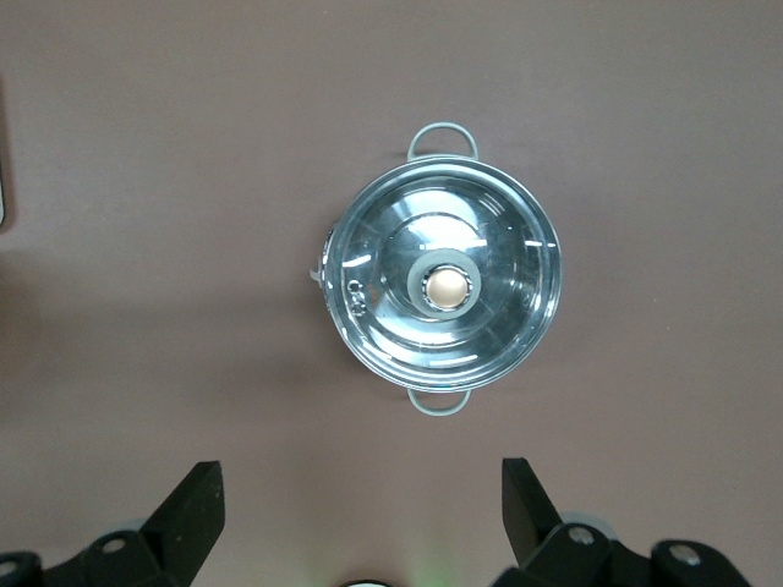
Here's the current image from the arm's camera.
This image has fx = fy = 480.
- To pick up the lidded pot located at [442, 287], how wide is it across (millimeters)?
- 250 millimeters
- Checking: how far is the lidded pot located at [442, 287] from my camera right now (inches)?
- 17.1 inches
